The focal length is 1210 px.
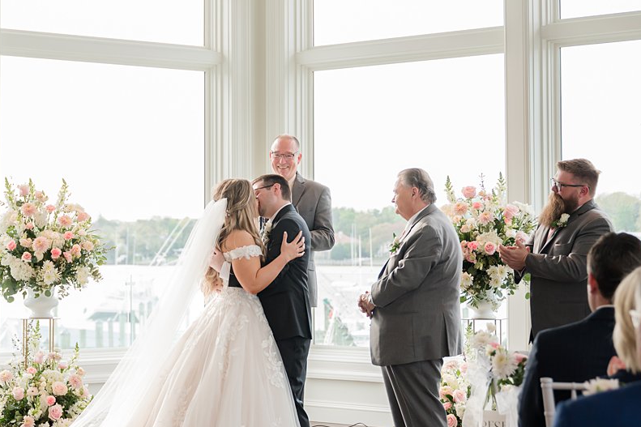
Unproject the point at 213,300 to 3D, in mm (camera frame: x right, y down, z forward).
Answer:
(-584, 472, 6628)

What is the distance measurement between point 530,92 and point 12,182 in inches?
146

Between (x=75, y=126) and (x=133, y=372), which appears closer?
(x=133, y=372)

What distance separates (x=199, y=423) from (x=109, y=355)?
9.91ft

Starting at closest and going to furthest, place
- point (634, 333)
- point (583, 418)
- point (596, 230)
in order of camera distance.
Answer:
point (583, 418) < point (634, 333) < point (596, 230)

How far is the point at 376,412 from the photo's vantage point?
29.0ft

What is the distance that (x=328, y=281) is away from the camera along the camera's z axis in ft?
30.8

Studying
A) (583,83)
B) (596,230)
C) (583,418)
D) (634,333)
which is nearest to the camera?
(583,418)

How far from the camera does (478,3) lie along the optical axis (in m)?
8.81

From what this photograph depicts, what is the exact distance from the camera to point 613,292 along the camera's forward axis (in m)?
3.90

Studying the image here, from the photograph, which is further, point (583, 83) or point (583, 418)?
point (583, 83)

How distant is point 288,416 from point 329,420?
8.94 ft

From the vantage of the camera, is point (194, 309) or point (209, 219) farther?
point (194, 309)

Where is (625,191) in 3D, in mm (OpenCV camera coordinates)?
(2042, -151, 8308)

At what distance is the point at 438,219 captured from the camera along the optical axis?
648 centimetres

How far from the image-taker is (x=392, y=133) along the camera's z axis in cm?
926

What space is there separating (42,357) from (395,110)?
3347 millimetres

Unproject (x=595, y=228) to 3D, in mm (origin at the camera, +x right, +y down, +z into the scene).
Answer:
(1407, 76, 6352)

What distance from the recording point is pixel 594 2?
8.38m

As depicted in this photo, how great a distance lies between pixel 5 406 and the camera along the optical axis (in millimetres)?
7285

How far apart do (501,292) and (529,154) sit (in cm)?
162

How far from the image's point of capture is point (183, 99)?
31.3 feet

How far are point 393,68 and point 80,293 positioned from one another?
2.91m
